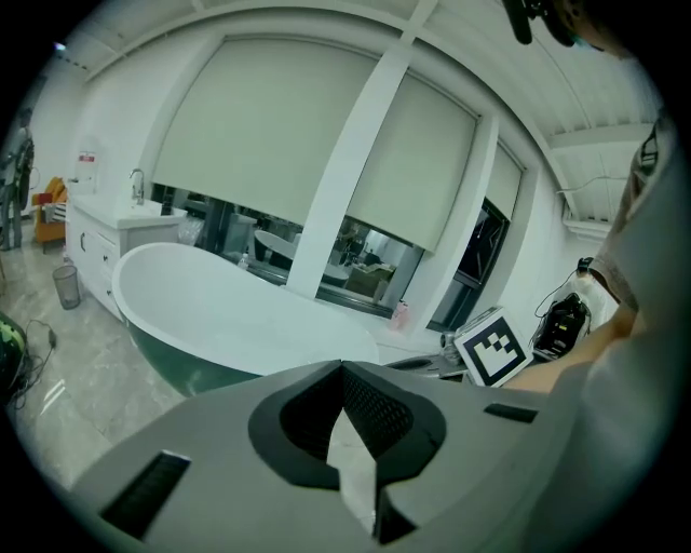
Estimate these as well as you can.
Does the point at x=405, y=208 or the bathtub at x=217, y=314 sit farther from the camera?
Options: the point at x=405, y=208 | the bathtub at x=217, y=314

the point at x=405, y=208

What's the depth to the point at x=337, y=351?
Options: 948mm | 1949mm

948mm

Estimate depth: the point at x=387, y=269.
Options: 409mm | 997mm | 638mm | 1555mm

1555mm

